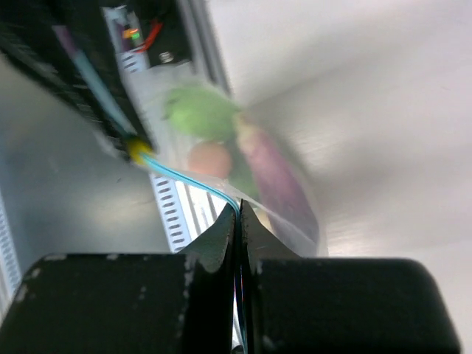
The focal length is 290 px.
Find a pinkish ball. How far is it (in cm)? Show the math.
Pixel: (210, 159)
Edges: (206, 174), (213, 143)
Apparent size = sqrt((213 - 206)^2 + (174 - 143)^2) = 32 px
Real size: about 4.4 cm
Distance = focal length * real size / apparent size = 290 * 4.4 / 32 = 39.9 cm
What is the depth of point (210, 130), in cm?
40.8
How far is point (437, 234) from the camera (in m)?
0.330
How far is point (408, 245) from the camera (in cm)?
34.0
